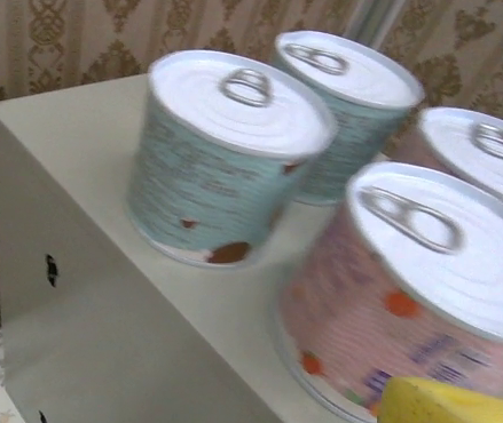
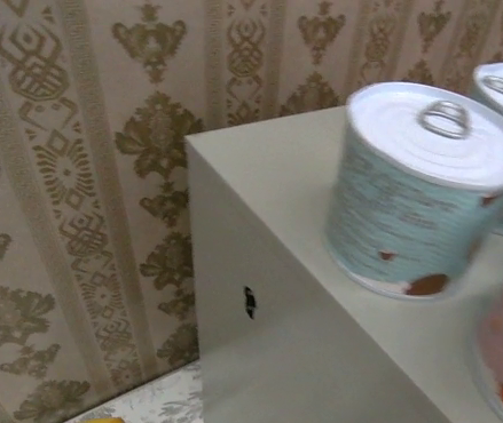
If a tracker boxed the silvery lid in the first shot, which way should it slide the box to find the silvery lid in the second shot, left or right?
Right.
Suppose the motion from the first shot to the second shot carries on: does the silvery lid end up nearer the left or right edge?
Right.
